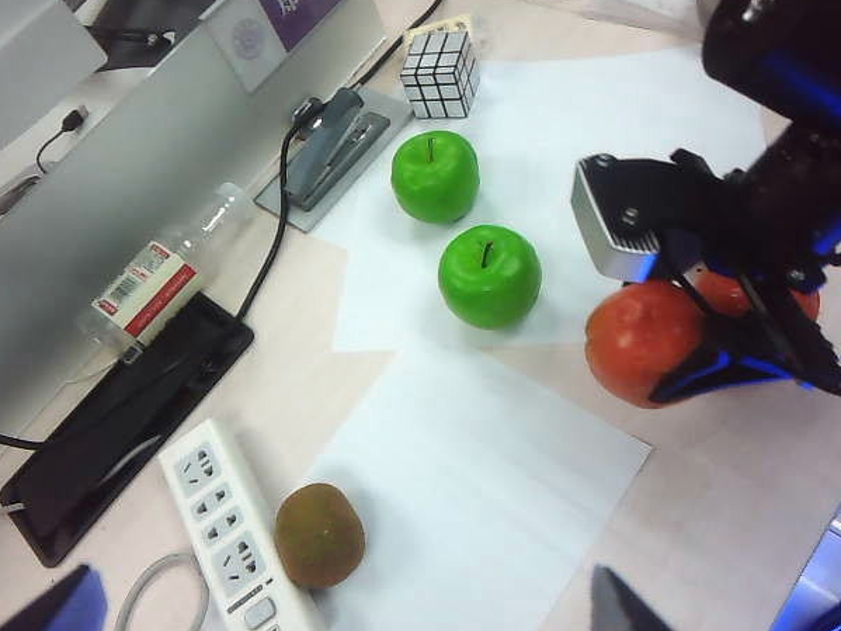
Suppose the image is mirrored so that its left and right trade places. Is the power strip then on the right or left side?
right

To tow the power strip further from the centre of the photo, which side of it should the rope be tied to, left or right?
left

